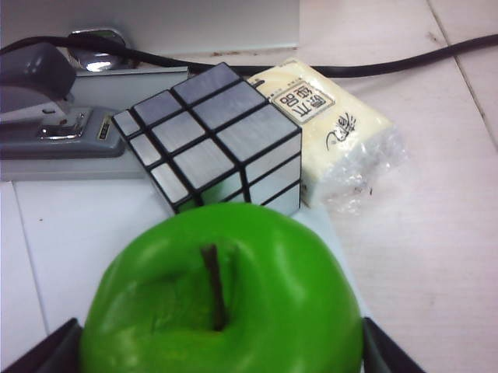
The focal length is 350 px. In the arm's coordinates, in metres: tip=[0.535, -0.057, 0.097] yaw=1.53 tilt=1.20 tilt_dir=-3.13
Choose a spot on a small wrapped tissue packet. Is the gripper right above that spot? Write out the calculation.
Small wrapped tissue packet: pixel (335, 132)
Spot straight below the gripper: (220, 322)
Offset right in the picture ~ 0.043 m
Offset up in the picture ~ 0.095 m
Picture right, in the arm's axes = (cos(yaw), sin(yaw)) = (cos(1.53), sin(1.53)) = (0.041, 0.999)
Picture up, in the arm's axes = (-sin(yaw), cos(yaw)) = (-0.999, 0.041)
Move = offset right * picture right + offset up * picture up = 0.043 * (0.041, 0.999) + 0.095 * (-0.999, 0.041) = (-0.093, 0.047) m
Target = tip + move = (0.535, -0.057) + (-0.093, 0.047) = (0.442, -0.010) m
Length of the move = sqrt((-0.093)**2 + 0.047**2) = 0.104 m
Lined up (within 0.02 m)? 0.104 >= 0.02, so no
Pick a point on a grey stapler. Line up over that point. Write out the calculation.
Grey stapler: pixel (55, 105)
Spot straight below the gripper: (220, 322)
Offset right in the picture ~ -0.100 m
Offset up in the picture ~ 0.114 m
Picture right, in the arm's axes = (cos(yaw), sin(yaw)) = (cos(1.53), sin(1.53)) = (0.041, 0.999)
Picture up, in the arm's axes = (-sin(yaw), cos(yaw)) = (-0.999, 0.041)
Move = offset right * picture right + offset up * picture up = -0.100 * (0.041, 0.999) + 0.114 * (-0.999, 0.041) = (-0.118, -0.095) m
Target = tip + move = (0.535, -0.057) + (-0.118, -0.095) = (0.417, -0.152) m
Length of the move = sqrt((-0.118)**2 + (-0.095)**2) = 0.151 m
Lined up to begin with (within 0.02 m)? 0.151 >= 0.02, so no
